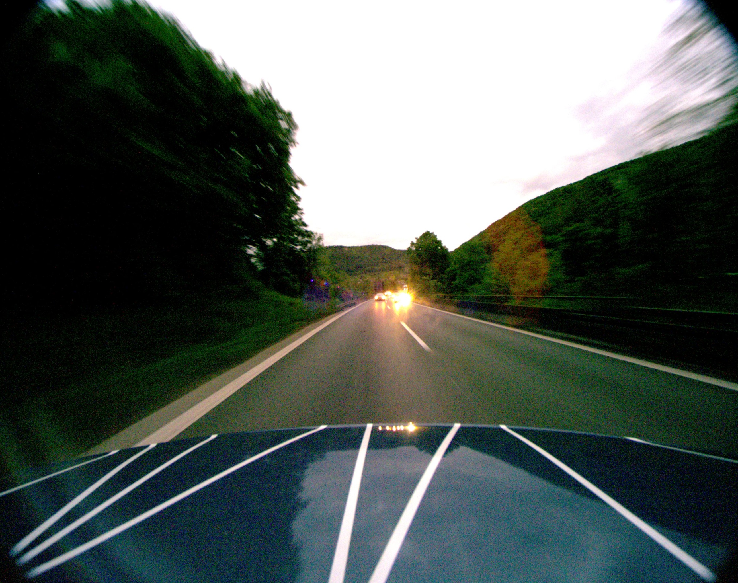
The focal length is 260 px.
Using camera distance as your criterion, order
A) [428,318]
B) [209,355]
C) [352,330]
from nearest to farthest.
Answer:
1. [209,355]
2. [352,330]
3. [428,318]

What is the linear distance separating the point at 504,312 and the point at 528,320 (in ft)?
5.98

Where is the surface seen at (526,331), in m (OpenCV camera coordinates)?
(5.58, 1.32, 9.26)

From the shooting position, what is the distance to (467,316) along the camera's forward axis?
1523cm

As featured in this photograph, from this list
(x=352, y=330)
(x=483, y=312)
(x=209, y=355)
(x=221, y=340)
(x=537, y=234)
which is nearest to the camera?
(x=209, y=355)

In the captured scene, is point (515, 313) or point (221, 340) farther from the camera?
point (515, 313)

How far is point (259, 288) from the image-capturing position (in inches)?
727

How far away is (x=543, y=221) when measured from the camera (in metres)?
50.3

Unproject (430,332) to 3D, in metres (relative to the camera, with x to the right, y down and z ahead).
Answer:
(2.29, 1.45, 9.82)

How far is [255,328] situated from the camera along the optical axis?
1050cm

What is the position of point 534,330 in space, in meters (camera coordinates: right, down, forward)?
(5.64, 1.25, 8.92)

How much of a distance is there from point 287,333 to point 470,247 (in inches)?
1708

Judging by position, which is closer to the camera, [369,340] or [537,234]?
[369,340]

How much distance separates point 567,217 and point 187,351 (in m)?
52.2

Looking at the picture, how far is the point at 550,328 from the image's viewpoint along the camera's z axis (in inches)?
321

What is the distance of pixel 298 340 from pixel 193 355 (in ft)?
10.6

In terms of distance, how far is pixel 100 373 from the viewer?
5.26m

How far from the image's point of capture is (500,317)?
37.6ft

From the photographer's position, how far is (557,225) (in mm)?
43475

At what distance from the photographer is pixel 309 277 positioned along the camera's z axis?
39.9 m

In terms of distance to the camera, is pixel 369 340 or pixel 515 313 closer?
pixel 369 340

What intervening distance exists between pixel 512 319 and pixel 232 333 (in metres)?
10.6

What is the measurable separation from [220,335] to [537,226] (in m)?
56.3
